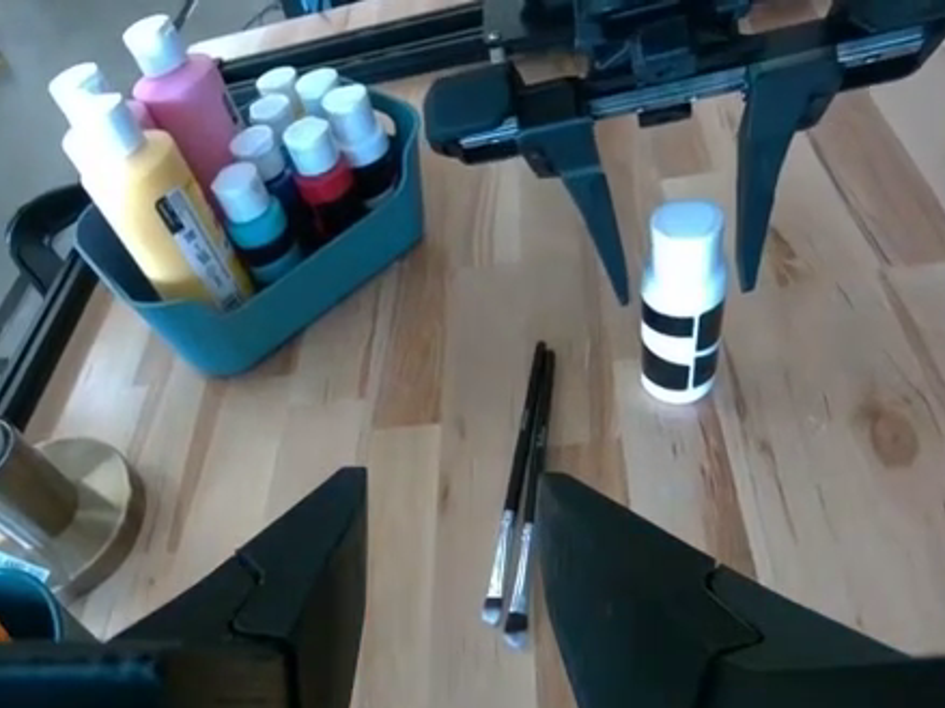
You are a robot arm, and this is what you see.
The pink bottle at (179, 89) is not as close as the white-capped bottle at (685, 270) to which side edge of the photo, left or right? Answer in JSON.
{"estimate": "right"}
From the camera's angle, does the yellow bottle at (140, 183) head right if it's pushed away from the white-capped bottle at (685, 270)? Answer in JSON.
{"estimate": "no"}
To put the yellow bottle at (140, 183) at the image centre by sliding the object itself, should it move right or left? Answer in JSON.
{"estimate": "right"}
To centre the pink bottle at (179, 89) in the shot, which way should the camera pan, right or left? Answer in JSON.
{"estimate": "left"}
